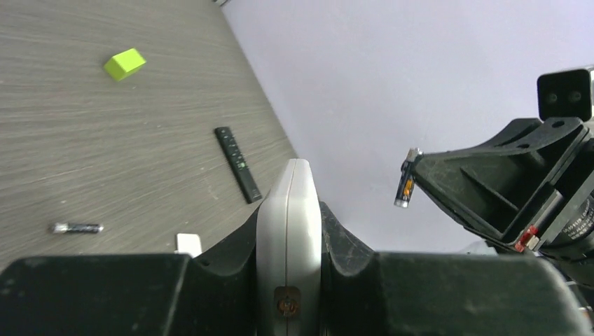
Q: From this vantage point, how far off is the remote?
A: 0.557 metres
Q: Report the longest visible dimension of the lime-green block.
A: 0.051 metres
